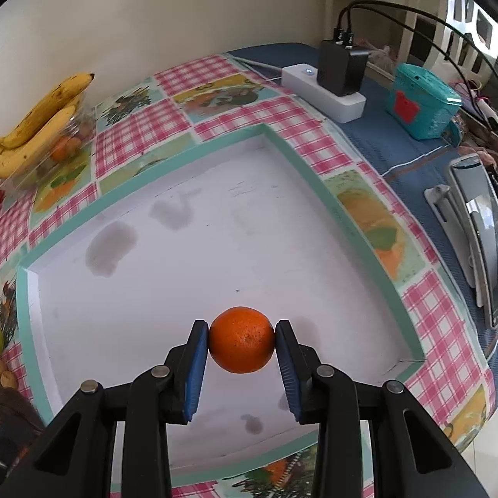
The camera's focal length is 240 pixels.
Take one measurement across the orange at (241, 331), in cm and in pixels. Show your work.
Actual size: about 3.4 cm
Endpoints: (241, 306), (241, 373)
Size in the image = 373 - 306 = 67 px
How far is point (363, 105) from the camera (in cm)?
20.4
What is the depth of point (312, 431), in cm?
12.6
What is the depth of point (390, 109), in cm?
21.4
